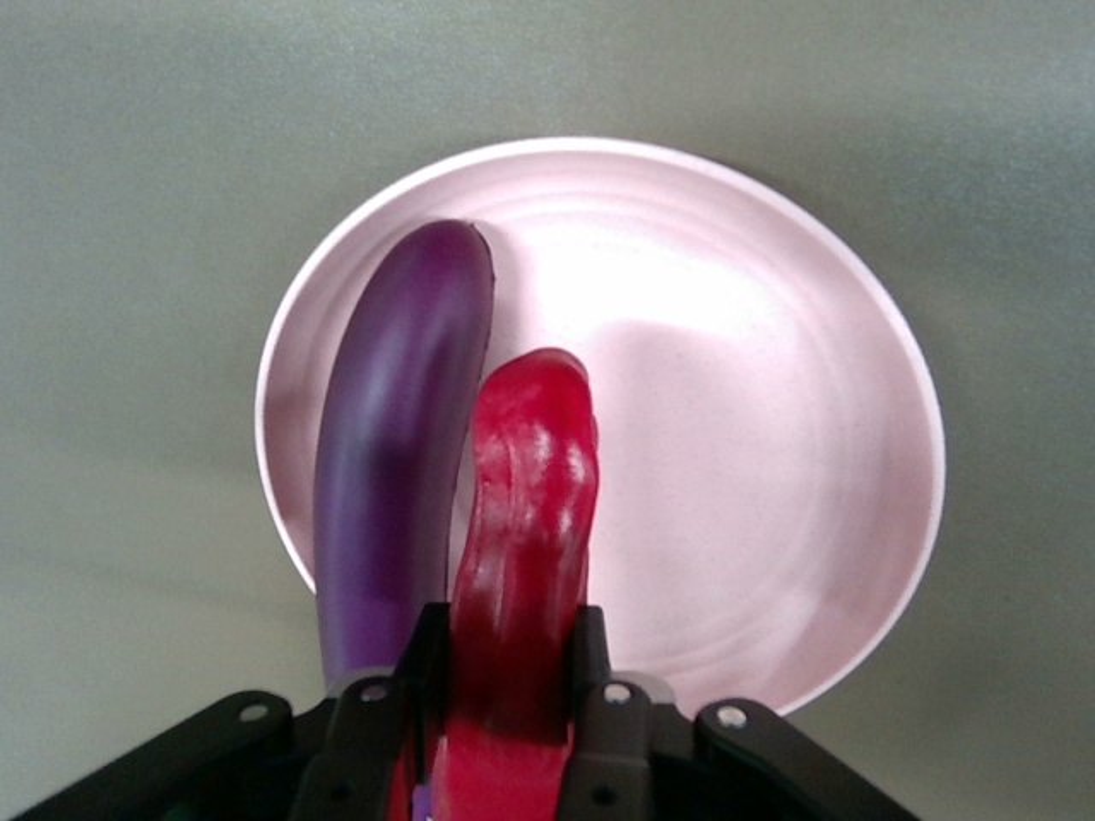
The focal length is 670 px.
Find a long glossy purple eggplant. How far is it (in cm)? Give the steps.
Position in the image: (408, 360)
Endpoints: (318, 439), (458, 463)
Span in pixels = sqrt((458 - 318)**2 + (463 - 439)**2) = 142 px
Real span ~ 3.6 cm
Depth = focal length * real span / span in pixels = 670 * 3.6 / 142 = 17.0 cm
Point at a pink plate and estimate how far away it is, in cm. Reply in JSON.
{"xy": [770, 508], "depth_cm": 20.7}
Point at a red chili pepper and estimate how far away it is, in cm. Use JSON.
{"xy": [519, 594], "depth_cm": 13.5}
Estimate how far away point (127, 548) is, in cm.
27.4
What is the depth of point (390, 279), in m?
0.164
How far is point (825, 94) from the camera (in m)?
0.165
